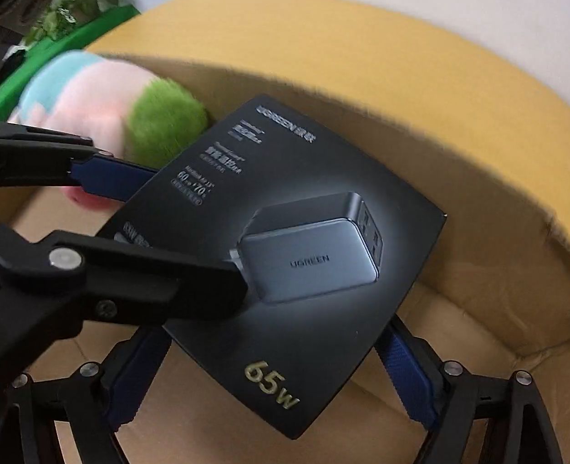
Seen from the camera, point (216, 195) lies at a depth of 0.111 metres.
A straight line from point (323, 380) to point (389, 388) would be 0.073 metres long.
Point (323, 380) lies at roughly 0.082 metres from the camera.
